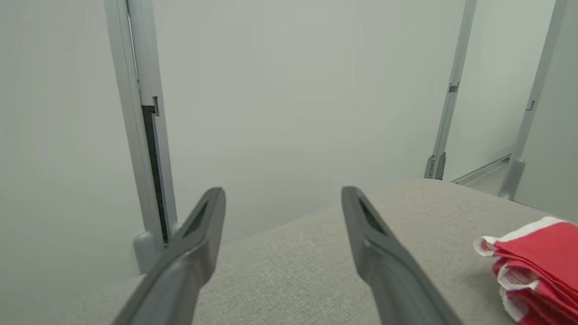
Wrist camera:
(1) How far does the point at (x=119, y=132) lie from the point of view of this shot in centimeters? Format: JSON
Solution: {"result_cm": 51.2}
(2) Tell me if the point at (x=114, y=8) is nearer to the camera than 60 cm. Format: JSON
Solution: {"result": true}
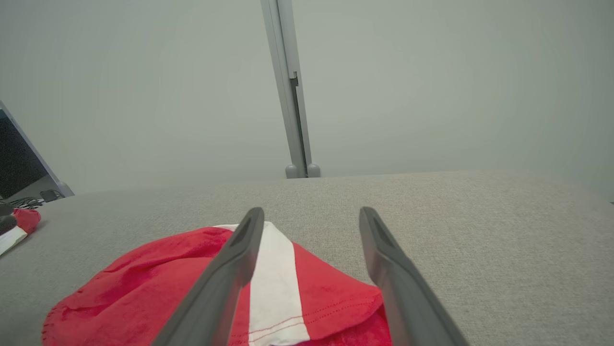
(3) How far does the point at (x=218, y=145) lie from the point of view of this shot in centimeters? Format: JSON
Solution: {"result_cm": 75.6}
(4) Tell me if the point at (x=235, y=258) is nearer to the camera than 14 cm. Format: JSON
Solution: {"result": true}
